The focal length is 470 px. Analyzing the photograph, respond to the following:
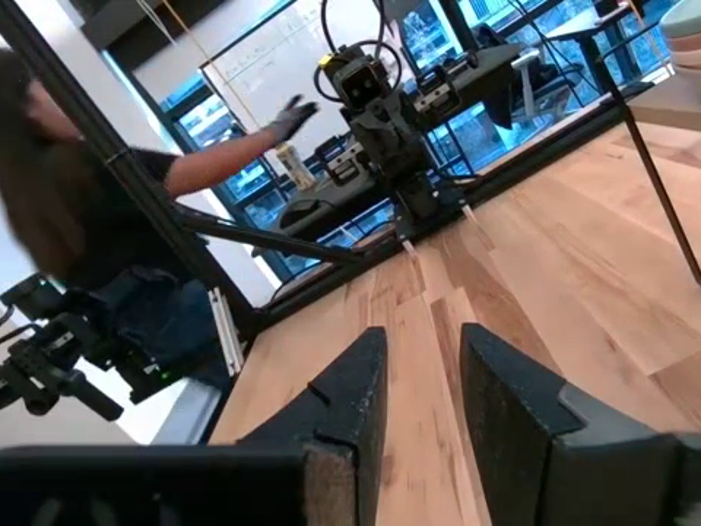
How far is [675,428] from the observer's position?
25.4cm

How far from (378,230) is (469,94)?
36.8 centimetres

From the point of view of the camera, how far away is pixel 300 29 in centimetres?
316.3

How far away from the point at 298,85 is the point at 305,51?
0.223 m

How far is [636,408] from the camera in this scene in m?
0.280

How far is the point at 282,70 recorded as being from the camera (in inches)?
128.93

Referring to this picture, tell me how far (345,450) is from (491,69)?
1097mm

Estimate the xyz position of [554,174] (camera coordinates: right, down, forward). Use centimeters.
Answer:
(29.5, -12.8, 66.6)

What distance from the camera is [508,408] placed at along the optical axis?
0.072 metres

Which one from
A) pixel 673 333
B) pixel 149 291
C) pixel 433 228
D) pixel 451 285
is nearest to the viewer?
pixel 673 333

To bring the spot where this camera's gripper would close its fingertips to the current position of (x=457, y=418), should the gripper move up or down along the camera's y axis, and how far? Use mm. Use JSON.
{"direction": "down", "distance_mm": 104}

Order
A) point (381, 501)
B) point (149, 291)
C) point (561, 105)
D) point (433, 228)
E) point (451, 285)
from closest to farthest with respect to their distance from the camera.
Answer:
point (381, 501)
point (451, 285)
point (433, 228)
point (149, 291)
point (561, 105)

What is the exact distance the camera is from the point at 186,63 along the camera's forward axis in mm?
3443

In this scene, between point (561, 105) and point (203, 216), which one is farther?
point (561, 105)

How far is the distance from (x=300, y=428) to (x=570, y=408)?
38mm

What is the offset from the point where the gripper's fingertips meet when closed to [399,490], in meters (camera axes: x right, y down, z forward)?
(0.019, 0.147, 0.233)

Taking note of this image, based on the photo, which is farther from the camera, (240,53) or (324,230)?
(240,53)

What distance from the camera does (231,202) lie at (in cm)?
396.0

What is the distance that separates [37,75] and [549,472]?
0.848 m

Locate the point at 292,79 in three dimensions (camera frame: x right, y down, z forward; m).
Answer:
(-0.392, -1.262, 3.286)

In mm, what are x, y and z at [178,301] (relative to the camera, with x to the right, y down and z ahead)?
(-332, 75, 939)

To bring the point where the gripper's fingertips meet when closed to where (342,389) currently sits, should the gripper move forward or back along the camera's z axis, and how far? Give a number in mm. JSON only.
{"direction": "back", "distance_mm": 37}

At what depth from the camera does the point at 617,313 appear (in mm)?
358

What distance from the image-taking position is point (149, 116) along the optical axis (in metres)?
3.611

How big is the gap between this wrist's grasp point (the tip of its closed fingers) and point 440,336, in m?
0.388

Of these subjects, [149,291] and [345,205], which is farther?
[345,205]

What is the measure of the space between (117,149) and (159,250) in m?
0.235
